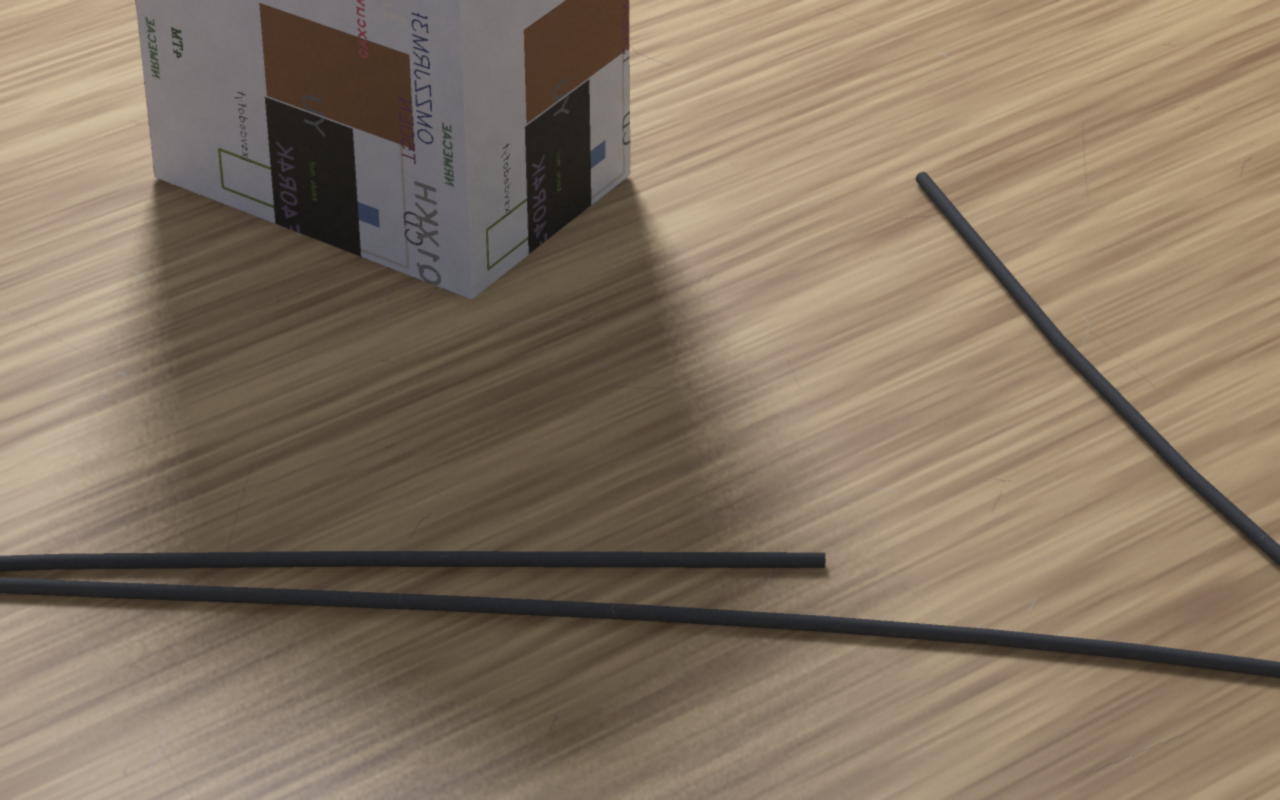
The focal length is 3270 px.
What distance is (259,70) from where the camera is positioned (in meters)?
0.702

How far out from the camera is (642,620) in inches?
24.11

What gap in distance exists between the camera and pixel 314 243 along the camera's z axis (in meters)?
0.719

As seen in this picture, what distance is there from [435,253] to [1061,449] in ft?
0.464

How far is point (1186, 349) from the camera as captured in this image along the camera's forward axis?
0.684m

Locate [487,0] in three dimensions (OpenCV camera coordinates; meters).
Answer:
(-0.031, -0.081, 0.666)

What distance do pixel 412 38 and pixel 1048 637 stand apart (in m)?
0.182

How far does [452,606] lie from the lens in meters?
0.614

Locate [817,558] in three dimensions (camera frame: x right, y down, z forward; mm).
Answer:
(34, 30, 624)

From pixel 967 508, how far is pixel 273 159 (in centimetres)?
17.8

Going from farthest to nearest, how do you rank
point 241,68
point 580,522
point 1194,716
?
point 241,68, point 580,522, point 1194,716

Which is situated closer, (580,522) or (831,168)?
(580,522)

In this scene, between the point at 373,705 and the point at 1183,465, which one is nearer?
the point at 373,705

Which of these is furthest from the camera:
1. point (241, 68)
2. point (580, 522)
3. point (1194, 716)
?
point (241, 68)

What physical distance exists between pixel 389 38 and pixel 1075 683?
7.77 inches

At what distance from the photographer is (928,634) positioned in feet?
1.990

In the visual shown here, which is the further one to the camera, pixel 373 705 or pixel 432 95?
pixel 432 95

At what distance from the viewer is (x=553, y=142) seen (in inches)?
27.82

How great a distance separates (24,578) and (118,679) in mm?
37

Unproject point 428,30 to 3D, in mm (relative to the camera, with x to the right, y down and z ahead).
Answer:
(-43, -75, 666)

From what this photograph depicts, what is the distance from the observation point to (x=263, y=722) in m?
0.591

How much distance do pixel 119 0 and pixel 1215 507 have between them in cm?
31.8

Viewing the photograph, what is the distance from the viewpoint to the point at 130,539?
63.4 centimetres
